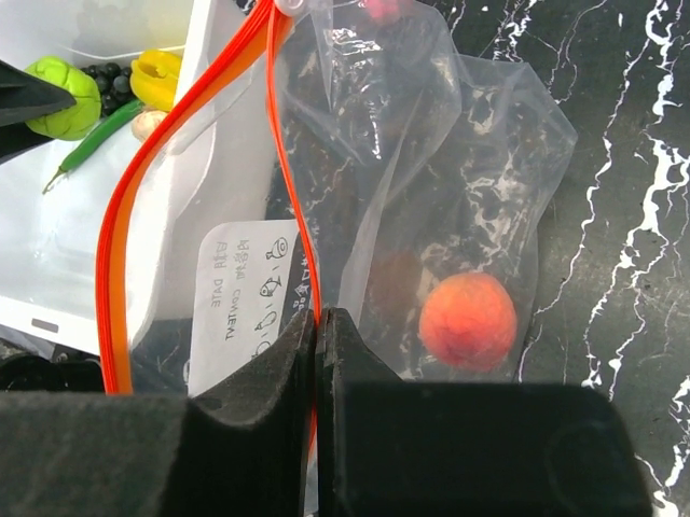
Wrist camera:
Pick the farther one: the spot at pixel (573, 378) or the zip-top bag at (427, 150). The zip-top bag at (427, 150)
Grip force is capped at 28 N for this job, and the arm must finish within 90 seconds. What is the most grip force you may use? 28 N
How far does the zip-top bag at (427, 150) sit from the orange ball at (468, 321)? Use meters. 0.138 meters
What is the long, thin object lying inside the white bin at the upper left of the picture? It looks like a green chili pepper.
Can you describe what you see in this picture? A clear plastic bag with an orange-red zip strip and a round peach-like item inside lies on a black marbled surface, next to a white bin holding several colourful food-like items, with dark gripper parts in view.
